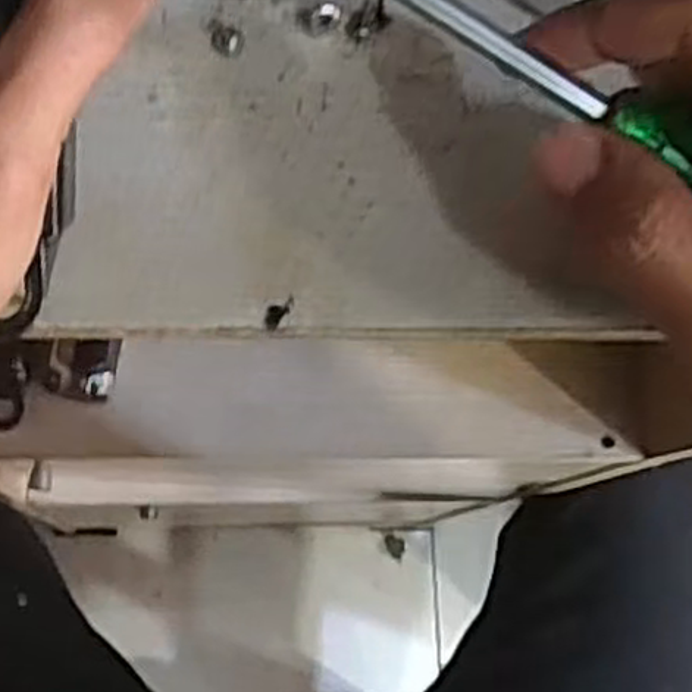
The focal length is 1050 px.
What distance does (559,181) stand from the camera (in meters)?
0.245

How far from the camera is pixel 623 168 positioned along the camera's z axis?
0.235 meters

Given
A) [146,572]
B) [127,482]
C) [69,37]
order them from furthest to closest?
[146,572] → [127,482] → [69,37]

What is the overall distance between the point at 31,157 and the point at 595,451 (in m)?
0.412

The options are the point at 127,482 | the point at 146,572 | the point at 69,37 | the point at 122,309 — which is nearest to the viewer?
the point at 69,37

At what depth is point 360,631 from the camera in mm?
1135

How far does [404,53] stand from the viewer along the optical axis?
12.17 inches

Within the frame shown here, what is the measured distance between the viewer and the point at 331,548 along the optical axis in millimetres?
1139

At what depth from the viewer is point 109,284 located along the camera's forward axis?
286 millimetres

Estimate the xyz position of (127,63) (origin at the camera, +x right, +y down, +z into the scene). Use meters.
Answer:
(-0.063, -0.080, 0.298)

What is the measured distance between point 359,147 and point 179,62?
5.6 centimetres

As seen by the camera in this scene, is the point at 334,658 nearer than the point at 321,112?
No

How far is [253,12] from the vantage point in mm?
306

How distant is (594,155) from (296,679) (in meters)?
0.963

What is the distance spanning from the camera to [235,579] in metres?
1.114

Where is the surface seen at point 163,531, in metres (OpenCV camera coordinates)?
(-0.200, 0.203, 1.126)

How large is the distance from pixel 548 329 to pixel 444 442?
0.287 metres

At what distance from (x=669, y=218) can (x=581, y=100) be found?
3.8 cm

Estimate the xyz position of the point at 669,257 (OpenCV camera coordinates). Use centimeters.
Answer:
(6.4, -1.7, 22.7)

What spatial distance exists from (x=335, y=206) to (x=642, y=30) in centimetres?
9.6

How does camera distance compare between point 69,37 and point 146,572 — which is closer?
point 69,37

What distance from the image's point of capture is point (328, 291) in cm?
29.3
